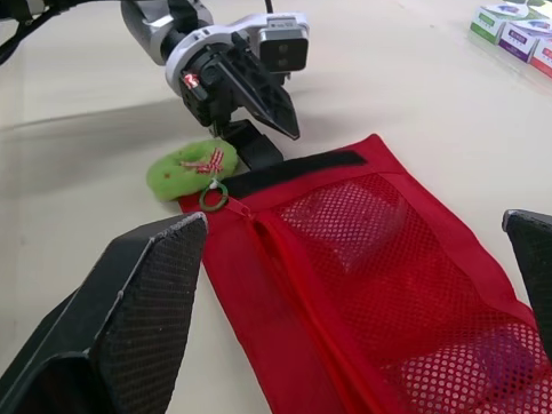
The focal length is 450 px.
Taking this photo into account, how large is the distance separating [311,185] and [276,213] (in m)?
0.037

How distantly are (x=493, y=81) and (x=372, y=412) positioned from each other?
1.393 feet

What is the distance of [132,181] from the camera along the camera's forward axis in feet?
1.142

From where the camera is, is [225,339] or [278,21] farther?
[278,21]

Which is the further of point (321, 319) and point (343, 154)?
point (343, 154)

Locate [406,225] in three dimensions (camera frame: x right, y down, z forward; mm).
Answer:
(90, 13, 300)

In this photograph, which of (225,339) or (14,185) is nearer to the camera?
(225,339)

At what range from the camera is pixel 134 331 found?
6.7cm

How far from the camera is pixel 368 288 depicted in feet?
0.871

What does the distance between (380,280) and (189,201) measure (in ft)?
0.483

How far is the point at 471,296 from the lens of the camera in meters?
0.259

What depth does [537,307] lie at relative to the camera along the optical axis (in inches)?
3.39

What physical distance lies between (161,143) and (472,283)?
0.266 metres

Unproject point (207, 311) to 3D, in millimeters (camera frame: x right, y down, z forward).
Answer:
(-40, 61, 266)

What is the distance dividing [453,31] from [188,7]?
1.330 ft

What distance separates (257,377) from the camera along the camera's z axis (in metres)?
0.233

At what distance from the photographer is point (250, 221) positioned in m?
0.307

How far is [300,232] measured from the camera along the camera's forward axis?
0.296 metres

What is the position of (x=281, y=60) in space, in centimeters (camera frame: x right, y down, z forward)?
(0.5, -11.8, 35.6)

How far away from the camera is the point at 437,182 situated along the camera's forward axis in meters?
0.351

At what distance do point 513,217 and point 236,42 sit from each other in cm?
27.5
